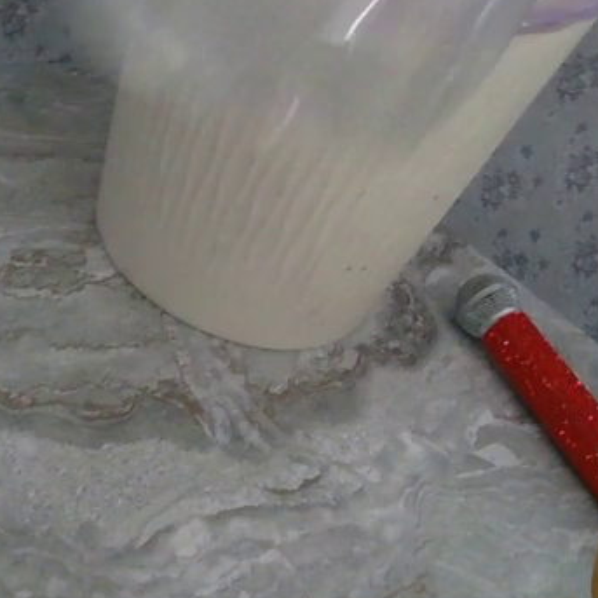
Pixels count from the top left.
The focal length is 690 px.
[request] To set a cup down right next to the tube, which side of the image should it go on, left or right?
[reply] right
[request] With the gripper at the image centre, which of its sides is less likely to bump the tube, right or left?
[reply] left
